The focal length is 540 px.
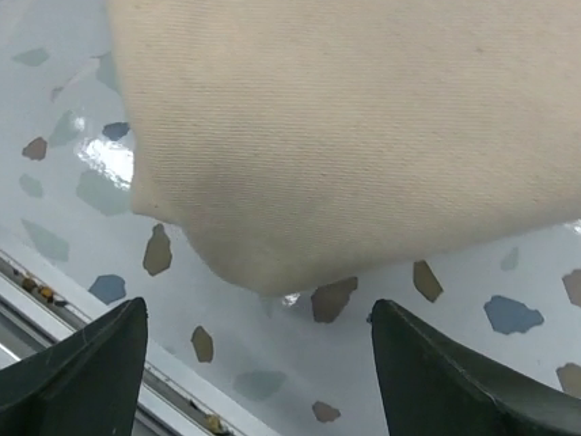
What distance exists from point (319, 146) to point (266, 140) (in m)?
0.011

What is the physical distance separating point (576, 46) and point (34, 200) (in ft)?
0.611

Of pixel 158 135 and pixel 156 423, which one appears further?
pixel 156 423

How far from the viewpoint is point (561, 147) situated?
0.109 metres

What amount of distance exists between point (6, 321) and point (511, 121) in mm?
199

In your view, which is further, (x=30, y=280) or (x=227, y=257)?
(x=30, y=280)

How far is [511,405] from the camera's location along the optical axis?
76mm

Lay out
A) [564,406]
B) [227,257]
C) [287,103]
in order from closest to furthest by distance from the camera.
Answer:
[564,406], [287,103], [227,257]

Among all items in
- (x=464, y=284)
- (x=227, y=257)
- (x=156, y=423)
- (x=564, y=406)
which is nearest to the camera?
(x=564, y=406)

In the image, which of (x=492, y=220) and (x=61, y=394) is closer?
(x=61, y=394)

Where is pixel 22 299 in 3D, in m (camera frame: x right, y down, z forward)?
(-0.109, 0.033, 0.209)

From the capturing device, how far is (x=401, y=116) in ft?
0.367

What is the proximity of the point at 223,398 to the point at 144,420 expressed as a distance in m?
0.034

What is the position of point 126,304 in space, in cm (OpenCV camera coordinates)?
(-4.2, 2.2, 13.5)

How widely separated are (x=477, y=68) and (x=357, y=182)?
0.032m

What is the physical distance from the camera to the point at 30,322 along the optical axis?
0.209 metres

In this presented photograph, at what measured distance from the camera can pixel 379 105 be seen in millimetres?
112

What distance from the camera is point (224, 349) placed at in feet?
0.644

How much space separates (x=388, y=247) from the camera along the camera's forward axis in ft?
0.404

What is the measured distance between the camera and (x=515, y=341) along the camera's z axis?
18.0 centimetres

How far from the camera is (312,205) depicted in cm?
12.0

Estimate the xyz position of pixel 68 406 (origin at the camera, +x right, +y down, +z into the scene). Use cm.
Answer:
(-3.8, 3.2, 8.7)

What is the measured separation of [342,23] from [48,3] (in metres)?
0.143
